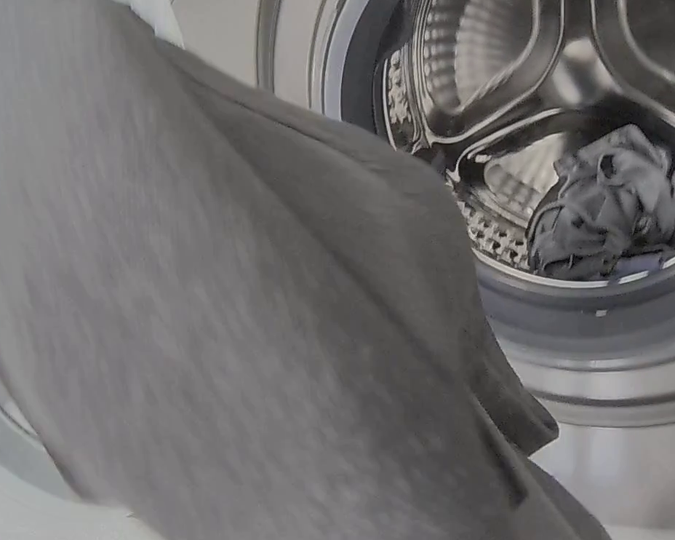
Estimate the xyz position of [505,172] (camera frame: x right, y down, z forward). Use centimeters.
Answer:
(24.3, -13.5, 49.9)

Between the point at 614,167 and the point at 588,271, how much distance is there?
101 mm

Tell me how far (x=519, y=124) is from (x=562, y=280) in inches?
9.65

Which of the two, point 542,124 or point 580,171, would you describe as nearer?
point 580,171

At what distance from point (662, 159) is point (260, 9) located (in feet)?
1.21

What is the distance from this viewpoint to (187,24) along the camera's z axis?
32.2 centimetres

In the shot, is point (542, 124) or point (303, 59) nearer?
point (303, 59)

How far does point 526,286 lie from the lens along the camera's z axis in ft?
1.01

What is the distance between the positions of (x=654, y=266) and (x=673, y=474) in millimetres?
198

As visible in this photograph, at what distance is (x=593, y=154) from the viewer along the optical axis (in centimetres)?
30.8

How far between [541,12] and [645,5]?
0.12m

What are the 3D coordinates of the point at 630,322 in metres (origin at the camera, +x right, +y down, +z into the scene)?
(0.204, 0.050, 0.225)

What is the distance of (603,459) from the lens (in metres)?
0.29

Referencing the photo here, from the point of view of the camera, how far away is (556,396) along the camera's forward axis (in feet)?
0.93

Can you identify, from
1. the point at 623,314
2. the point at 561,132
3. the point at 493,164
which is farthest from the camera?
the point at 493,164

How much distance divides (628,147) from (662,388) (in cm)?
21.5

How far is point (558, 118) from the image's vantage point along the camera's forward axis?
39.0cm

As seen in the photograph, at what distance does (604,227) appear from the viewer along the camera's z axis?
0.884 ft

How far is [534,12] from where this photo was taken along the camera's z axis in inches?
13.05

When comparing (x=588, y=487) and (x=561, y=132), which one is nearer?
(x=588, y=487)

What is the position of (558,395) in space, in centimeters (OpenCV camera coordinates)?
(17.4, 11.3, 28.1)

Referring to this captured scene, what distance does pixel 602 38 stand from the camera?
0.30 m

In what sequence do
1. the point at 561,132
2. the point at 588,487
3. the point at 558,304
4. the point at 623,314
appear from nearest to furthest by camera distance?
the point at 623,314 → the point at 558,304 → the point at 588,487 → the point at 561,132
